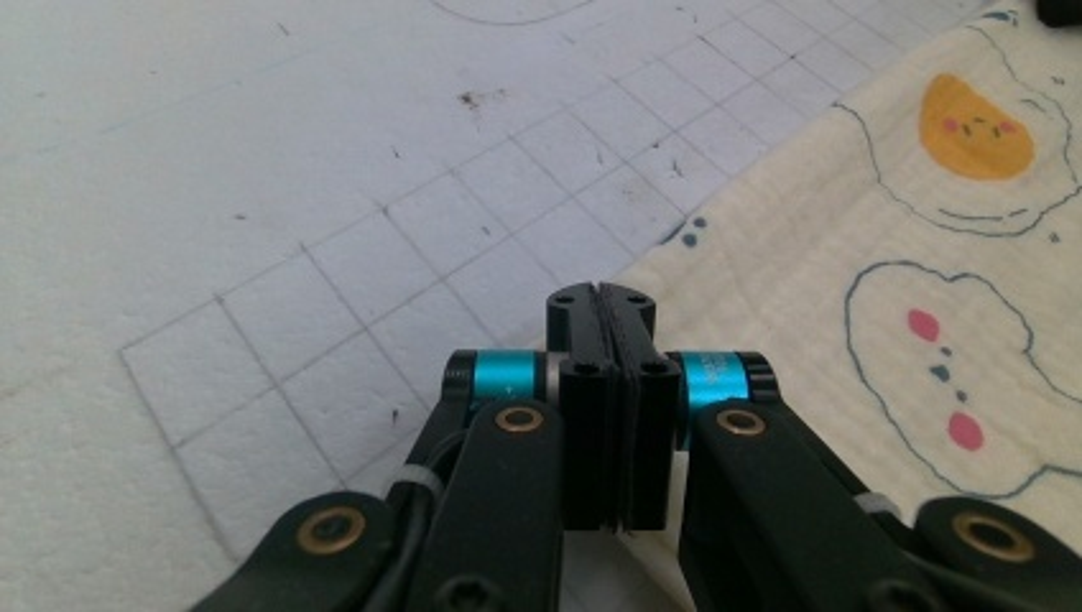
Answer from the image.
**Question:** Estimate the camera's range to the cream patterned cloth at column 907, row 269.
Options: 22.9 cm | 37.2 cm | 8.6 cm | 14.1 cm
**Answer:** 14.1 cm

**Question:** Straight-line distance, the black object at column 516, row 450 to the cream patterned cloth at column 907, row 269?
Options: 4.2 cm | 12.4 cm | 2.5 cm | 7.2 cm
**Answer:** 12.4 cm

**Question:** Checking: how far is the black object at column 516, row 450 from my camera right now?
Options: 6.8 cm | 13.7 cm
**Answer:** 6.8 cm

